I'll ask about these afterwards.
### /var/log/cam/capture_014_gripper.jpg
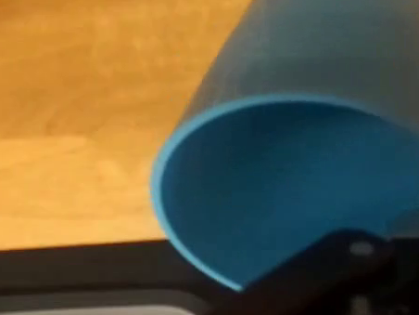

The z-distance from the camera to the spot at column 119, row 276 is 80.8 cm.
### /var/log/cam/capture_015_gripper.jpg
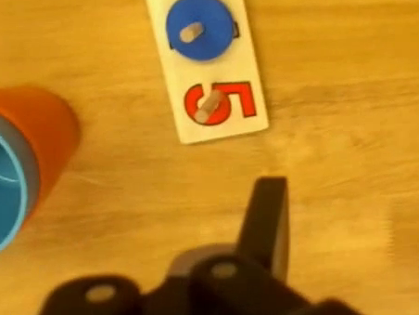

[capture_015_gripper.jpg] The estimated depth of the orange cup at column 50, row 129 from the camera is 37.1 cm.
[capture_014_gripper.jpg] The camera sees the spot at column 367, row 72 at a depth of 14.5 cm.
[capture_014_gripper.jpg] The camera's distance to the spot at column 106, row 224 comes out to 39.3 cm.
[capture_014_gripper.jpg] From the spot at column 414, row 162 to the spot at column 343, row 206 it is 2.5 cm.
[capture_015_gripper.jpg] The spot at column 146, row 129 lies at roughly 42.7 cm from the camera.
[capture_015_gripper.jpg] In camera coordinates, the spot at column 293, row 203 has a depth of 42.7 cm.
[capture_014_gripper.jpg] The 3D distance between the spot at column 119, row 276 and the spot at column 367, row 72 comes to 69.3 cm.
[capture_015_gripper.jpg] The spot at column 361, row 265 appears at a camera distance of 43.3 cm.
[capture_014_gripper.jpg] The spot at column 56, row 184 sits 38.4 cm from the camera.
